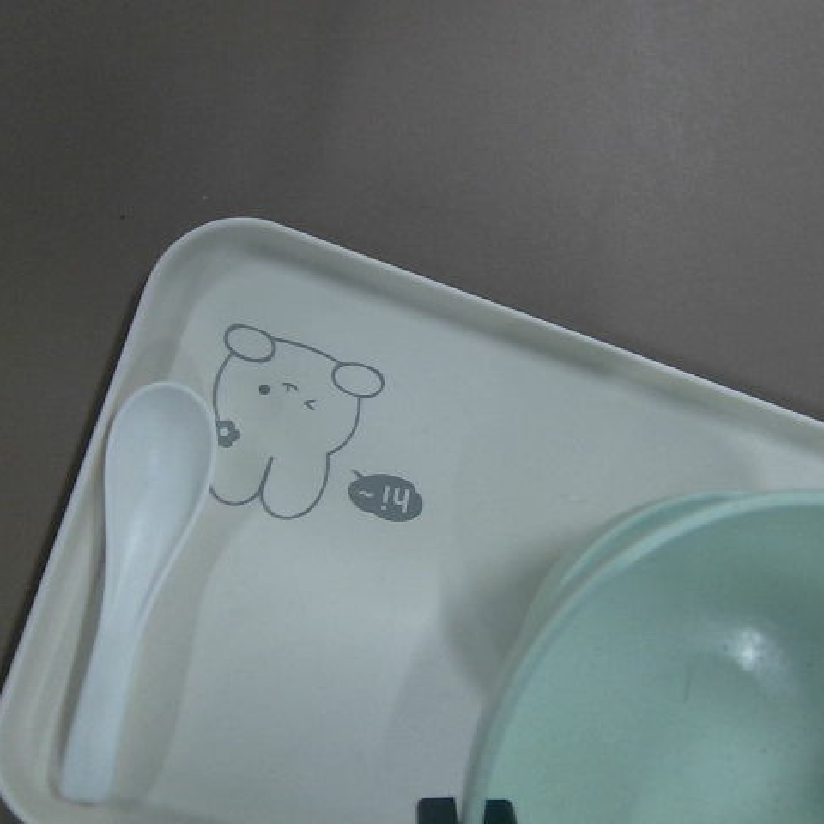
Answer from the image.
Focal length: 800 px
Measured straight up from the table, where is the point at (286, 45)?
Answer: Approximately 0.0 in.
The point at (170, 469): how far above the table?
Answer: Approximately 0.6 in.
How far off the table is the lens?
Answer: Approximately 11.5 in.
